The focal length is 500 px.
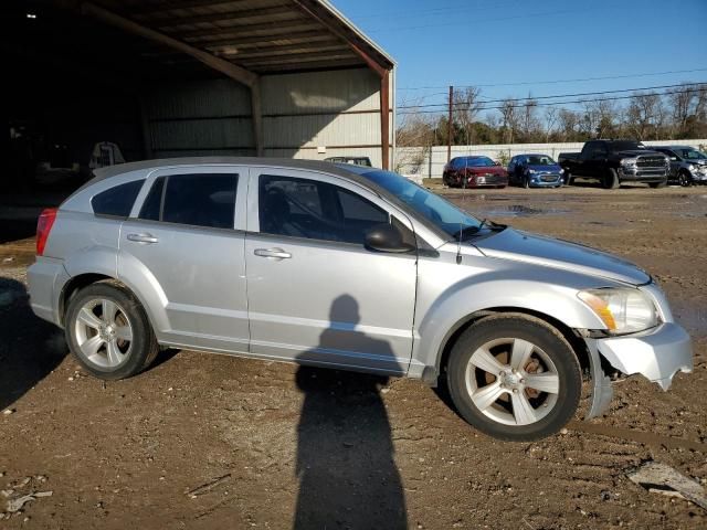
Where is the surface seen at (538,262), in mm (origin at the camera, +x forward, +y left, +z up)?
(3127, -1153, 17)

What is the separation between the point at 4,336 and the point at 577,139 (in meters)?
60.5

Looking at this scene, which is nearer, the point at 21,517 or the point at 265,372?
the point at 21,517

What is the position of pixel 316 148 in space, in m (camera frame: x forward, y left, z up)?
(21.55, 1.59, 5.00)

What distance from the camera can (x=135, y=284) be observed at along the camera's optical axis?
3.73m

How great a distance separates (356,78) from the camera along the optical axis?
20109mm

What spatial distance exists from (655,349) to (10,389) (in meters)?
4.50

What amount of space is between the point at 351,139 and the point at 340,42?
4447 mm

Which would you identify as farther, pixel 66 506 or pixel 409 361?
pixel 409 361

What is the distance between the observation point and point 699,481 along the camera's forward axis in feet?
8.86

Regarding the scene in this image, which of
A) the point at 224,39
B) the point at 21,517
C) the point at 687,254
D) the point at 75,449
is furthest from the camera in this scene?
the point at 224,39

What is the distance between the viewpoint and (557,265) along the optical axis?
3.11 m

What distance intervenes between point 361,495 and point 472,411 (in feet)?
3.03

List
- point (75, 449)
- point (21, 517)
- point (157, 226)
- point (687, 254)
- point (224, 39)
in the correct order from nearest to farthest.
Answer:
point (21, 517)
point (75, 449)
point (157, 226)
point (687, 254)
point (224, 39)

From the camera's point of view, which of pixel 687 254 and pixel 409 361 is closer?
pixel 409 361

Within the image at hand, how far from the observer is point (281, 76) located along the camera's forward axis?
2114cm

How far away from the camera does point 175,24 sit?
15797mm

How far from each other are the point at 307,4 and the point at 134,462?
13315 mm

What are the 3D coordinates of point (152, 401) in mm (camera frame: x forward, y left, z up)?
(3664, 1464, -996)

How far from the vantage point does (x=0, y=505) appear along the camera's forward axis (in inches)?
101

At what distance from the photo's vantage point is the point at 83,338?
396cm

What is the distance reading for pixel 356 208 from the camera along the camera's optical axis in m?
3.51

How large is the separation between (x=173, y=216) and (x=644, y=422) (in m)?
3.58
